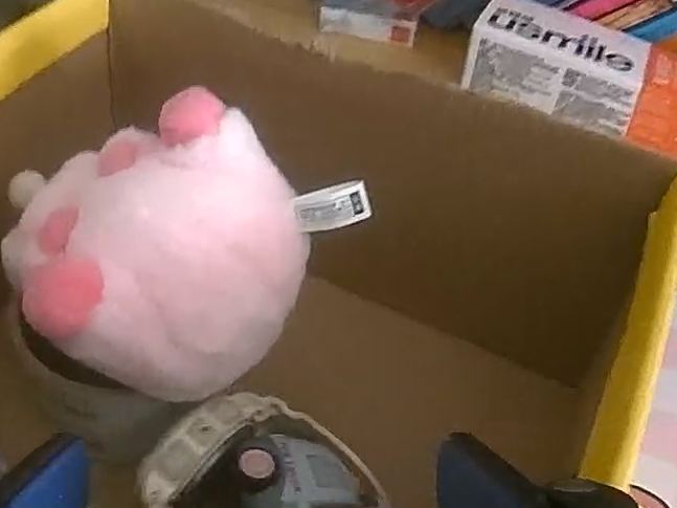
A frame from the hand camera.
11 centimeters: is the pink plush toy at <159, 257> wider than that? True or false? False.
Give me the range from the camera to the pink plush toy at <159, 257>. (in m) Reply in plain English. Looking through the camera, the pink plush toy at <159, 257> is about 0.204 meters away.
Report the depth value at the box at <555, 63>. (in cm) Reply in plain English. The box at <555, 63> is at a depth of 34.9 centimeters.
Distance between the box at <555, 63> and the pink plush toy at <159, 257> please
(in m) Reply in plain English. In the real scene, the box at <555, 63> and the pink plush toy at <159, 257> are separated by 0.241 meters, point to point.
